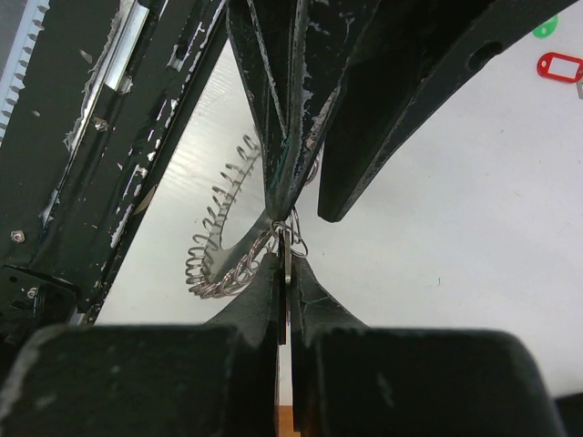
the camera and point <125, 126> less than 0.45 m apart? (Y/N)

Y.

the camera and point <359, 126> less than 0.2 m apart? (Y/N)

Y.

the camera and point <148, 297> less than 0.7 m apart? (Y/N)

Y.

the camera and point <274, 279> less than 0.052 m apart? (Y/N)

N.

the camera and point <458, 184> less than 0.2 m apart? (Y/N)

N.

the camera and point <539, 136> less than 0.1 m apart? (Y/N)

N.

